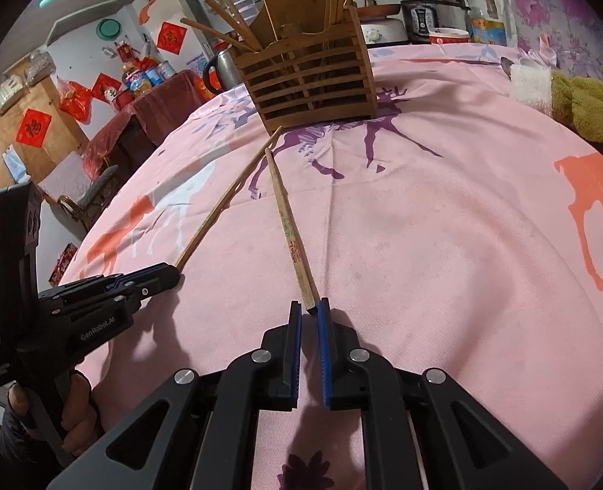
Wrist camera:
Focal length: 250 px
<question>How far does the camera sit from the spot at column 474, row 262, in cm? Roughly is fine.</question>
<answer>About 10 centimeters</answer>
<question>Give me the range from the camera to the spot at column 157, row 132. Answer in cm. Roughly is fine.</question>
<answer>About 143 centimeters</answer>
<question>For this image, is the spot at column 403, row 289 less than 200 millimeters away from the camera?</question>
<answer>Yes</answer>
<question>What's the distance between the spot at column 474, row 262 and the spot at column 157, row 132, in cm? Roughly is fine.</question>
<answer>About 193 centimeters</answer>
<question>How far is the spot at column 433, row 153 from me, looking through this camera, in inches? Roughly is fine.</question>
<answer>About 6 inches</answer>
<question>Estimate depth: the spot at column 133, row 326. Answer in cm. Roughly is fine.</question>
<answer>About 17 centimeters</answer>
